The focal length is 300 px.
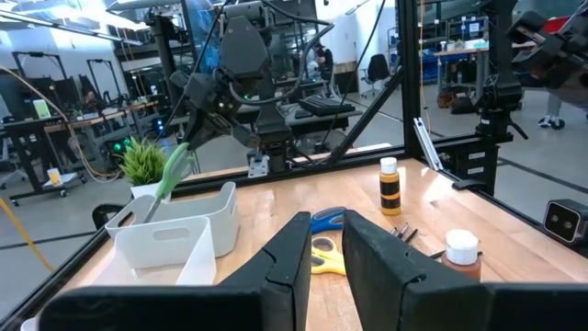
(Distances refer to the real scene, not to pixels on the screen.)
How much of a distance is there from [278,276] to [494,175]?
924 mm

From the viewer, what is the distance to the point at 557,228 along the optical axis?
1.271ft

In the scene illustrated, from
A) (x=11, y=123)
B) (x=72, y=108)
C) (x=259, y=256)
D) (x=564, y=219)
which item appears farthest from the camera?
(x=72, y=108)

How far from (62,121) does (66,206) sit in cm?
108.9

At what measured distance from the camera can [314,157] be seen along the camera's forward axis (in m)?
0.855

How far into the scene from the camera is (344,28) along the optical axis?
11.474ft

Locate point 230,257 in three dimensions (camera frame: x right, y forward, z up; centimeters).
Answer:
(-10.5, 47.2, -14.2)

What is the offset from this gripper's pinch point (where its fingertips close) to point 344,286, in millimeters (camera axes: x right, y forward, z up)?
(50, 265, -129)

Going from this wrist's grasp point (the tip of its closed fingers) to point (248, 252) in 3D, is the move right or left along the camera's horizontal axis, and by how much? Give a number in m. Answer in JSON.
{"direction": "left", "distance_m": 0.087}

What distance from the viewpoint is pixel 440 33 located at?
4.439m

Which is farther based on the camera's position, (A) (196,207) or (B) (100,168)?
(B) (100,168)

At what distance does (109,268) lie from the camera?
0.398m

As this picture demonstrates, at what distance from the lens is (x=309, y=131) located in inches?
46.62

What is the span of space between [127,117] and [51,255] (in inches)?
87.71

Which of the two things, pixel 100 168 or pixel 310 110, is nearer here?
pixel 310 110

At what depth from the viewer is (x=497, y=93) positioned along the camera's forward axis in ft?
2.399

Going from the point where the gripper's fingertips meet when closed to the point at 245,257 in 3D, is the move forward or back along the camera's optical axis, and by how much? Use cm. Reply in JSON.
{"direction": "forward", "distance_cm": 35.6}

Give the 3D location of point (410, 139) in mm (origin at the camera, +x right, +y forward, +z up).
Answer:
(294, 767, 76)

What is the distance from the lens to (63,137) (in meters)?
3.549

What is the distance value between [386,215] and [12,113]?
14.904 ft

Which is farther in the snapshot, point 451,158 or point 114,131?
point 114,131

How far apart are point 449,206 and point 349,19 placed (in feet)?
11.394

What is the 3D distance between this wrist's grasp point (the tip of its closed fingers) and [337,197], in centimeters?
52.3

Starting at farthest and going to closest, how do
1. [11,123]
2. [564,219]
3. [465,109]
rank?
[465,109]
[11,123]
[564,219]

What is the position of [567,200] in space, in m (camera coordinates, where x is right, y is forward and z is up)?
(0.356, 0.387, -0.042)

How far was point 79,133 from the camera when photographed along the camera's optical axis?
3.570 metres

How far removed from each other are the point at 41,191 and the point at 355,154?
407.6cm
